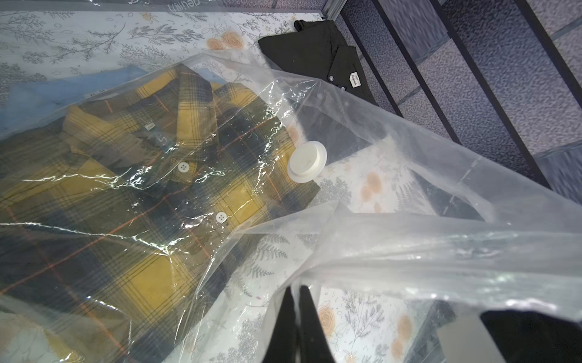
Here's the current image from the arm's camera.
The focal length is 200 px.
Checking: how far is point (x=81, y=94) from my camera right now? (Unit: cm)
25.3 centimeters
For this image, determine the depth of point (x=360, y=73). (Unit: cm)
50.2 centimeters
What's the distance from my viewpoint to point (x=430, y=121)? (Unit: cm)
52.1 centimeters
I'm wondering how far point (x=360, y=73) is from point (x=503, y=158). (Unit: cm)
35.9 centimeters
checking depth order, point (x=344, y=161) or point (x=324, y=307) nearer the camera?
point (x=324, y=307)
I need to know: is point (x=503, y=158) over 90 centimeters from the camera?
no
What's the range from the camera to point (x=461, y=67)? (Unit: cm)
43.8 centimeters
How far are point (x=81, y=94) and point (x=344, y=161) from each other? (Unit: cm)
41.8 centimeters
